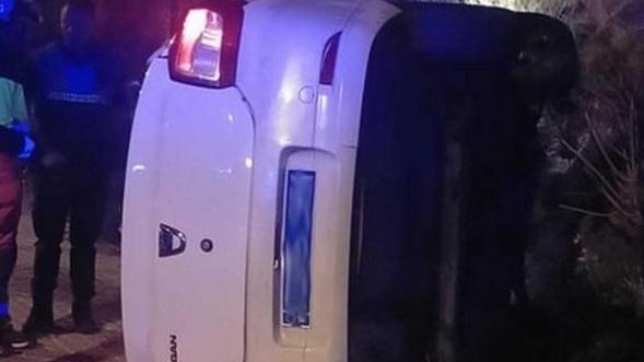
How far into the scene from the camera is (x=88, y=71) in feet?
29.8

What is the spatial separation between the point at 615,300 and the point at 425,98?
1.56 meters

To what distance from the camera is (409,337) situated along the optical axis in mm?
6544

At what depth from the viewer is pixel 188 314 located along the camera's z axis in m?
6.24

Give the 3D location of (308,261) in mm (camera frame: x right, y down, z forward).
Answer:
(-44, 273, 6149)

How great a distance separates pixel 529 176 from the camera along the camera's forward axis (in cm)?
737

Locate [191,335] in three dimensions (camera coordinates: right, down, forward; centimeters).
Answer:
(-44, 53, 624)

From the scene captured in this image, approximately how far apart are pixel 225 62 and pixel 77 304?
11.2 ft

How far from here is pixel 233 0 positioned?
6.48 m

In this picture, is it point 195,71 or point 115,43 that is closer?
point 195,71

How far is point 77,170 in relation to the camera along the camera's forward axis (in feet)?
30.0

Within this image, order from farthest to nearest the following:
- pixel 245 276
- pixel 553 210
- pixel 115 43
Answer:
pixel 115 43
pixel 553 210
pixel 245 276

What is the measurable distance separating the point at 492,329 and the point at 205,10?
1.73m

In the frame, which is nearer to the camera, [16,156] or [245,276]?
[245,276]

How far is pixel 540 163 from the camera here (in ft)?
24.9

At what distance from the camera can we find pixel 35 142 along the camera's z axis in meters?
8.84

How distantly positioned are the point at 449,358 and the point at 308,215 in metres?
0.85

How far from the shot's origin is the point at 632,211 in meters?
7.71

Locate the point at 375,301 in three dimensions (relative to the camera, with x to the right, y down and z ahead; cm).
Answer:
(19, 42, 634)

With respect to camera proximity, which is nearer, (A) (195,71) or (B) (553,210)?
(A) (195,71)

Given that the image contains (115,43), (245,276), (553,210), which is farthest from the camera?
(115,43)

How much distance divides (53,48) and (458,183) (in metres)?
3.09

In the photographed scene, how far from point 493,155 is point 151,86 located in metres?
1.41
